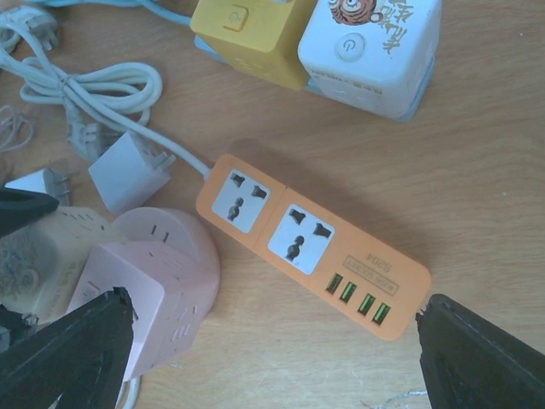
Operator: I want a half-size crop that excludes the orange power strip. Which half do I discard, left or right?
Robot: right
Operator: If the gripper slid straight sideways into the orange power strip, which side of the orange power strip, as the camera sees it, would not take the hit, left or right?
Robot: right
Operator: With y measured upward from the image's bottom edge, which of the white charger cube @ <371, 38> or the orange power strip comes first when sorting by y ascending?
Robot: the orange power strip
